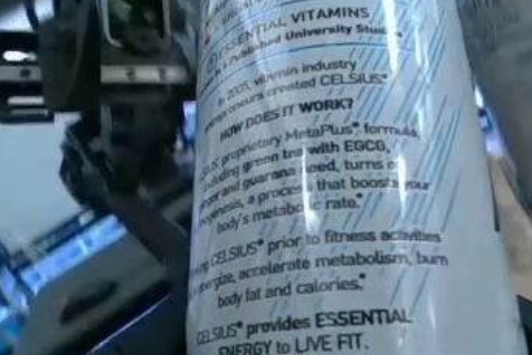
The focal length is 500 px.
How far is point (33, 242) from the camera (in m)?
2.97
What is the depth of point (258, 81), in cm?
7.9
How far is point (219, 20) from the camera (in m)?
0.09
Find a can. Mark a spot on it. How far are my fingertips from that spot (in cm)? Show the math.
Where the fingertips would meet: pixel (357, 297), depth ≈ 10.9 cm
Can: pixel (331, 199), depth ≈ 7.0 cm
Ahead = object depth − fingertip depth = 7.0 − 10.9 = -3.9 cm
Right of the fingertips ≈ -0.7 cm
Down from the fingertips ≈ -2.0 cm
Total distance = √(ahead² + right² + down²) = √((-3.9)² + (-0.7)² + (-2.0)²) = 4.4 cm
